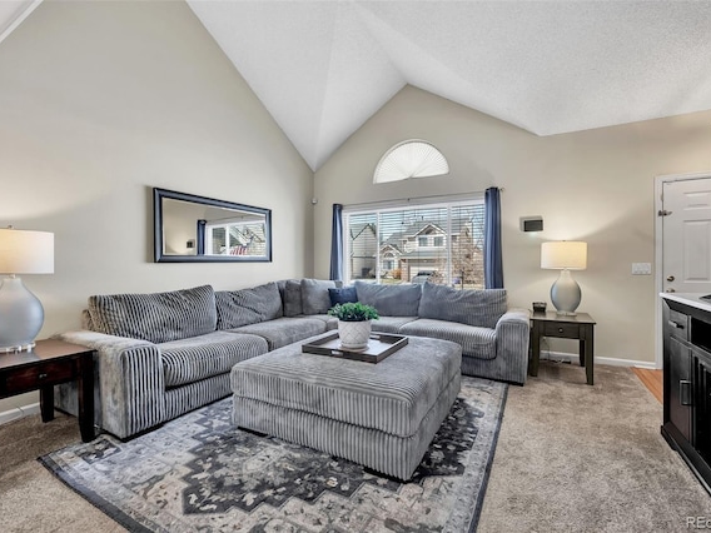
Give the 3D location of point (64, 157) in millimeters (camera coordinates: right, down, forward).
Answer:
(-2255, -851, 2693)

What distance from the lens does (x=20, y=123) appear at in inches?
98.1

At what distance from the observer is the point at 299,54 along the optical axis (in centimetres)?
369

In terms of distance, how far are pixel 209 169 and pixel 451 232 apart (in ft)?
9.78

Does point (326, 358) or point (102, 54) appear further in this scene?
point (102, 54)

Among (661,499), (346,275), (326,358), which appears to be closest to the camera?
(661,499)

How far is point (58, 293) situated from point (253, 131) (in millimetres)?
2693

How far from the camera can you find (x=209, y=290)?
3353 millimetres

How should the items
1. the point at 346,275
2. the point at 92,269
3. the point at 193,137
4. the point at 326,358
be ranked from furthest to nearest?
the point at 346,275 > the point at 193,137 > the point at 92,269 > the point at 326,358

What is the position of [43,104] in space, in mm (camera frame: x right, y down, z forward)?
(-2321, -1208, 2588)

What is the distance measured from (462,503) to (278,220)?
3.95 meters

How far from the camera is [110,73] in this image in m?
2.94

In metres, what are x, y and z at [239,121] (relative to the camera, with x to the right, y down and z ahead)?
(-1.39, -1.74, 4.10)

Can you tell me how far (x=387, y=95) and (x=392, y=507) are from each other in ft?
15.1

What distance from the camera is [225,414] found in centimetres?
246

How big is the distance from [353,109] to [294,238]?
1.96m

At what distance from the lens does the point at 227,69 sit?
3.94m

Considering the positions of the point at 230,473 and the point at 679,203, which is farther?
the point at 679,203

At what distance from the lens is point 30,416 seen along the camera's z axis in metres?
2.53

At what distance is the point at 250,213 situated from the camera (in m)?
4.24

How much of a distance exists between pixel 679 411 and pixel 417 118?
3.97m

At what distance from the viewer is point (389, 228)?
189 inches

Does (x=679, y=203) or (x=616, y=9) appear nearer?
(x=616, y=9)
